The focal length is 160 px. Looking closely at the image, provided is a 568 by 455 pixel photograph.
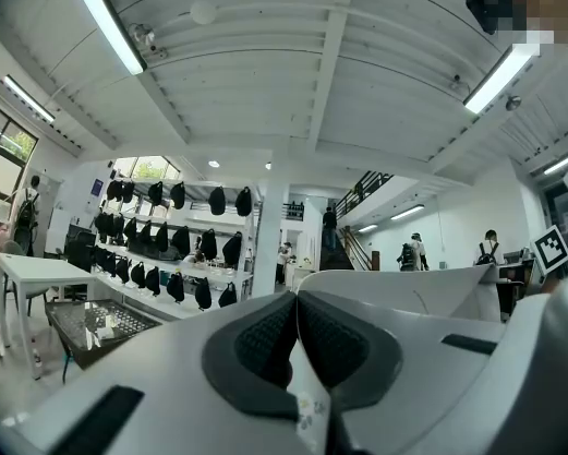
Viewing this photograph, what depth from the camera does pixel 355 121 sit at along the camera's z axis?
163.3 cm

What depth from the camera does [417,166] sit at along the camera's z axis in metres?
2.019

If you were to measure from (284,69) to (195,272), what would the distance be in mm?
1997

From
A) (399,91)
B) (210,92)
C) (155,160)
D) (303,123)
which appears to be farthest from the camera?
(155,160)

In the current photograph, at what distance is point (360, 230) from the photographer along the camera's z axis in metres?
5.539

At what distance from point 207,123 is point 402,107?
2.450m

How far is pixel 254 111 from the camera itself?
1.692 meters

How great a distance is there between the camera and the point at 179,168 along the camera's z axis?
6.150 metres

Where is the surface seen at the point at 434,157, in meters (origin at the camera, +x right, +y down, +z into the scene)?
(2.360, -1.058, 1.873)

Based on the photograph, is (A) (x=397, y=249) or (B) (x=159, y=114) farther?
(A) (x=397, y=249)

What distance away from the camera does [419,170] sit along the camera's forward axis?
200.9 centimetres

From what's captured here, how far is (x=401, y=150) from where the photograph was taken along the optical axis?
6.329 feet

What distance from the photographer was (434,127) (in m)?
1.349

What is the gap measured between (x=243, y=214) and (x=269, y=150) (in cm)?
114.5

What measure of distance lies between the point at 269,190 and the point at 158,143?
6.985ft

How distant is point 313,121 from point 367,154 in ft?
3.195

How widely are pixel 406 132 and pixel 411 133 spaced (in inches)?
3.27

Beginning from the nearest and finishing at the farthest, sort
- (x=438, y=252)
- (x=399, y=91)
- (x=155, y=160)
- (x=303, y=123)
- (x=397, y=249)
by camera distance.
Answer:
(x=399, y=91) < (x=303, y=123) < (x=438, y=252) < (x=397, y=249) < (x=155, y=160)

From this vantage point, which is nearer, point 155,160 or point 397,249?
point 397,249

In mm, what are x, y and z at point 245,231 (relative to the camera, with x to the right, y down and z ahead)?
(-324, 39, 1387)

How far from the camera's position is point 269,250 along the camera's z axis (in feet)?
6.039

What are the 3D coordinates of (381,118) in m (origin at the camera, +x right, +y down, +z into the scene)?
(1.123, -1.254, 1.493)
